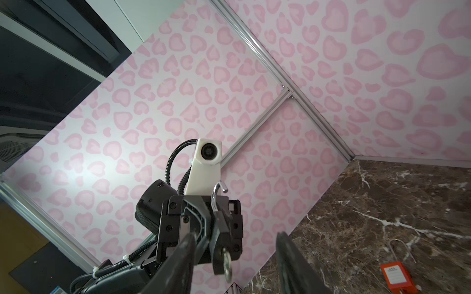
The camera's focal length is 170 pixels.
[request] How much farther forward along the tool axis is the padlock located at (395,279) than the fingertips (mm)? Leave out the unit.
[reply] 116
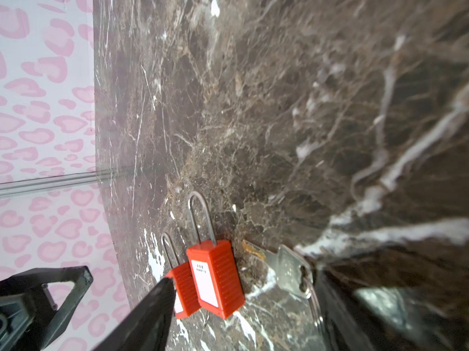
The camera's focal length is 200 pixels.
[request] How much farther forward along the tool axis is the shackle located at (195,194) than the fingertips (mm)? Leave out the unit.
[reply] 71
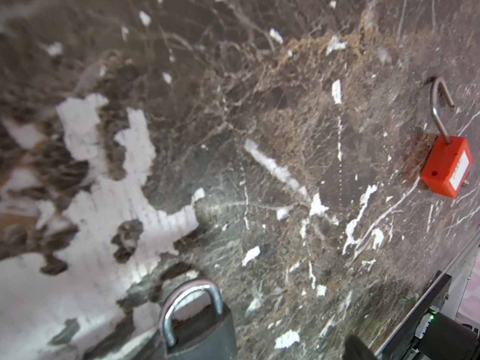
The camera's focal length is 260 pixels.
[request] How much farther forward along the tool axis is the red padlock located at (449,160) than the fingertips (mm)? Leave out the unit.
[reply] 144
